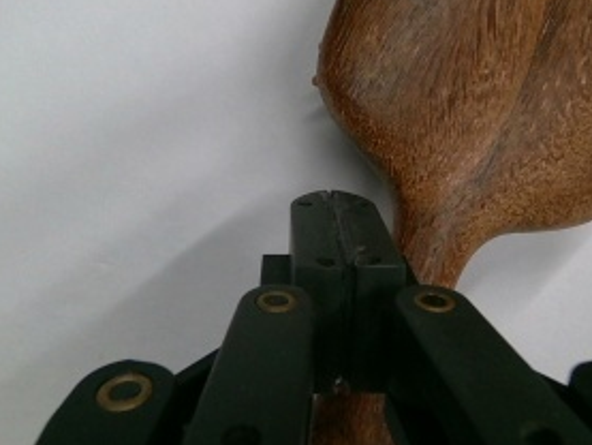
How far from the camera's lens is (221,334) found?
120 millimetres

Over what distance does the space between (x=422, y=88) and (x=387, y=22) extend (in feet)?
0.05

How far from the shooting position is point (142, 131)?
5.08 inches

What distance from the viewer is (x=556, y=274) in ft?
0.47

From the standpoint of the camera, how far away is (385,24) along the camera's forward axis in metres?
0.09

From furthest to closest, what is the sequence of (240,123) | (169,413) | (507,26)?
(240,123)
(507,26)
(169,413)

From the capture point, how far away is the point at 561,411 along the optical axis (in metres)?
0.05

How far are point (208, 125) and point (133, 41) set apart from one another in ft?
0.11

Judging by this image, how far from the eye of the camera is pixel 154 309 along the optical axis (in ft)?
0.39

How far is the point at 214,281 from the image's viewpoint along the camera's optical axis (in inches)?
4.85

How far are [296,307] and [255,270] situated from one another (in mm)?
54

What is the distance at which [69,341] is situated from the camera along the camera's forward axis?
4.46 inches

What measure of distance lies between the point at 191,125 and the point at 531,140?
0.09 meters

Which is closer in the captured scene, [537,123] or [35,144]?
[537,123]

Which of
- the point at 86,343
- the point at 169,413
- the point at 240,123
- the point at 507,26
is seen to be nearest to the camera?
the point at 169,413

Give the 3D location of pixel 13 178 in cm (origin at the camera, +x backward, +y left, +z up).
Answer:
(-12.0, 7.3, 1.1)

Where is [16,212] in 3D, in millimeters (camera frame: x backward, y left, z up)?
(-118, 71, 2)

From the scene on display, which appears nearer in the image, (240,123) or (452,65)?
(452,65)

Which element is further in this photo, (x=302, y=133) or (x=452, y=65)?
(x=302, y=133)

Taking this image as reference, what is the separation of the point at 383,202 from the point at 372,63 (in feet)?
0.17

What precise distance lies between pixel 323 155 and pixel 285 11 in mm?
49

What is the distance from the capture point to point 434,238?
0.304 ft

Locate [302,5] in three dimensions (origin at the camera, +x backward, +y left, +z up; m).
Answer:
(-0.148, -0.002, 0.069)
